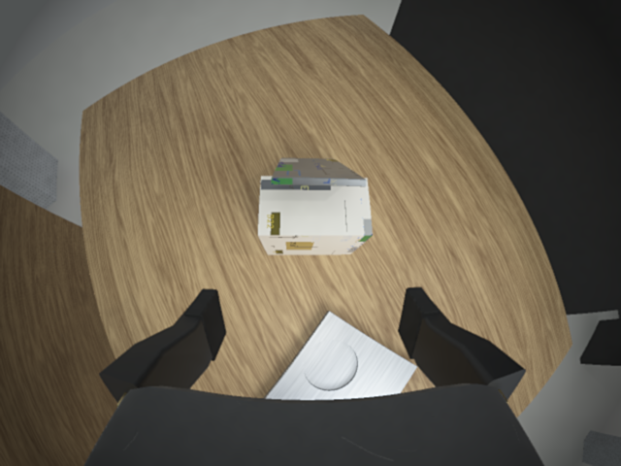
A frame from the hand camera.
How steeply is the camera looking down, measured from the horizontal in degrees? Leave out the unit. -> 74
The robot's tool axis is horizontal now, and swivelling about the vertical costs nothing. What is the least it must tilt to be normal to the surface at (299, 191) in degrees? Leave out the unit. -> 90
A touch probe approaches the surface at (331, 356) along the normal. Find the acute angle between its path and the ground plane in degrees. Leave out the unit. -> 90
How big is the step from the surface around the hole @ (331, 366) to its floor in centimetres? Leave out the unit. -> 0.4
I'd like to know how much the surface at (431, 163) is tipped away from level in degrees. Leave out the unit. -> 0
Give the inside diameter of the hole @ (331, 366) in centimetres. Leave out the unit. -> 5.4
